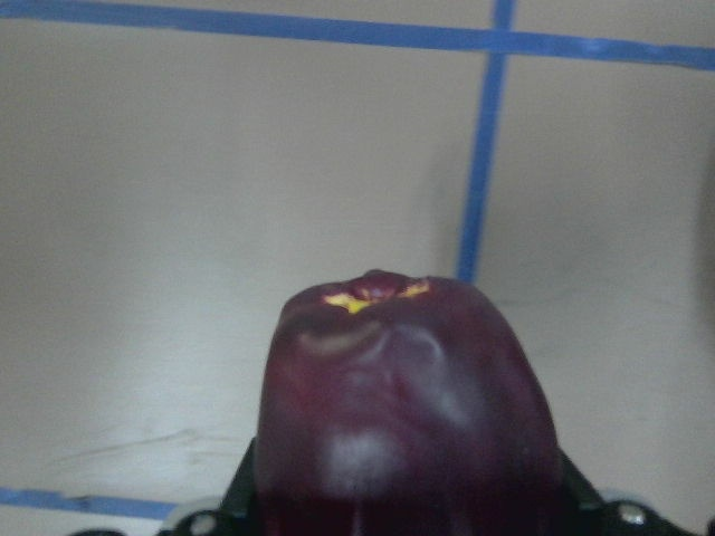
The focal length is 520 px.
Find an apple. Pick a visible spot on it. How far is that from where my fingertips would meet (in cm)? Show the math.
Where the fingertips would meet: pixel (397, 455), depth ≈ 16.0 cm
Apple: pixel (406, 423), depth ≈ 11.2 cm
Ahead = object depth - fingertip depth = 11.2 - 16.0 = -4.8 cm
Right of the fingertips ≈ -0.2 cm
Down from the fingertips ≈ -2.4 cm
Distance = √(ahead² + right² + down²) = √((-4.8)² + (-0.2)² + (-2.4)²) = 5.4 cm
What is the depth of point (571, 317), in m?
0.246
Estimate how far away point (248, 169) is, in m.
0.243
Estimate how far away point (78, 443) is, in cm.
26.1
